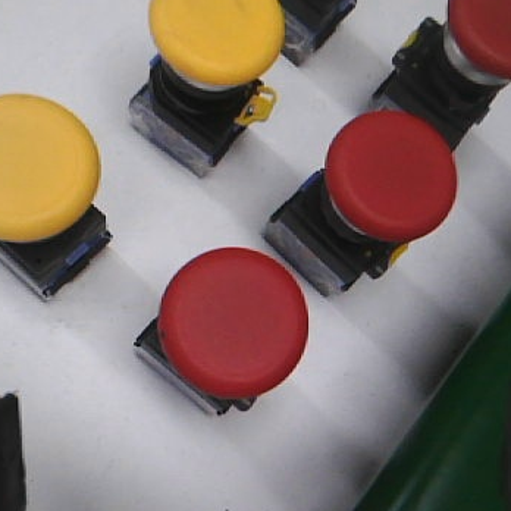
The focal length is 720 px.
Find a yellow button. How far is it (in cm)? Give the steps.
Position in the image: (18, 157)
Edges: (19, 94), (19, 241)
Size in pixels = 241 - 94 = 147 px
Actual size: about 3.8 cm
Distance = focal length * actual size / size in pixels = 720 * 3.8 / 147 = 18.6 cm
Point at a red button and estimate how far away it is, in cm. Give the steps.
Position in the image: (234, 309)
Edges: (180, 269), (286, 375)
Size in pixels = sqrt((286 - 180)^2 + (375 - 269)^2) = 150 px
Actual size: about 3.8 cm
Distance = focal length * actual size / size in pixels = 720 * 3.8 / 150 = 18.2 cm
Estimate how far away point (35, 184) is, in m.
0.177
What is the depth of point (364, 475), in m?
0.253
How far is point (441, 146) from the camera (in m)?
0.204
